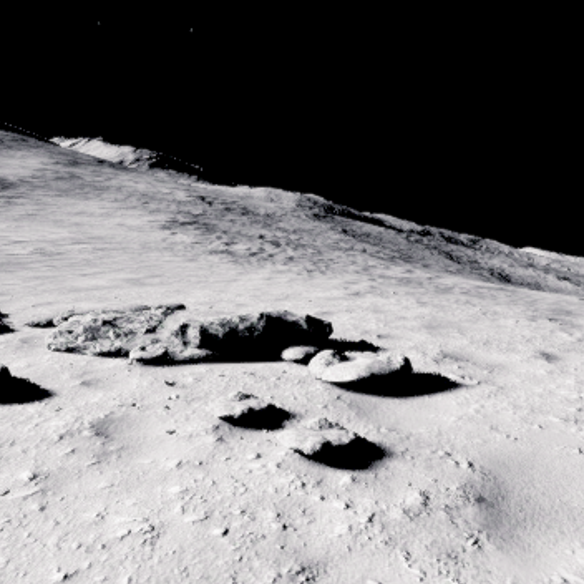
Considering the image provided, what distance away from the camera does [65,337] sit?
694 cm

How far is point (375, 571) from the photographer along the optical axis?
8.49ft

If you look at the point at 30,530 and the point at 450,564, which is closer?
the point at 450,564

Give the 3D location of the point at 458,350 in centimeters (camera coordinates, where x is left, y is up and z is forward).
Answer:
(-205, -73, 697)

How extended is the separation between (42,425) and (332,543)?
2795 millimetres

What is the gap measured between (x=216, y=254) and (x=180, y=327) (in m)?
21.1

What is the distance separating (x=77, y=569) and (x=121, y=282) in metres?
12.9

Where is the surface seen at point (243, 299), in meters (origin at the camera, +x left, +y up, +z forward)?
(1.17, -0.16, 12.04)

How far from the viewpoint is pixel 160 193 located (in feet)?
236

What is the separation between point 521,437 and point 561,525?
1.23m

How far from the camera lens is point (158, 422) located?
175 inches

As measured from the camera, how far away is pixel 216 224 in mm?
50706

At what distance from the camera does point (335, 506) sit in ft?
10.3

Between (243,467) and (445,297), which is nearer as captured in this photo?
(243,467)

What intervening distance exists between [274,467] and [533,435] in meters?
2.01

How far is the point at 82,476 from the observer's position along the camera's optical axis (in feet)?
11.4

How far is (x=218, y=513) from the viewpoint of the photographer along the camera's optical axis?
120 inches

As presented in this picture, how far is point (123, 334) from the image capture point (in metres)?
6.93

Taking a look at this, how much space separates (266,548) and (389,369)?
9.20 ft

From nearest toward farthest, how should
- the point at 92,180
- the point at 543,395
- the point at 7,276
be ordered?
the point at 543,395 < the point at 7,276 < the point at 92,180

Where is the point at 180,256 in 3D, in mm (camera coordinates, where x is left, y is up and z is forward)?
(5364, 1692, 24490)

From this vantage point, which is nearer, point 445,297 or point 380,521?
point 380,521

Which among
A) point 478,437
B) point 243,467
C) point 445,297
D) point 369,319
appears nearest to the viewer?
point 243,467
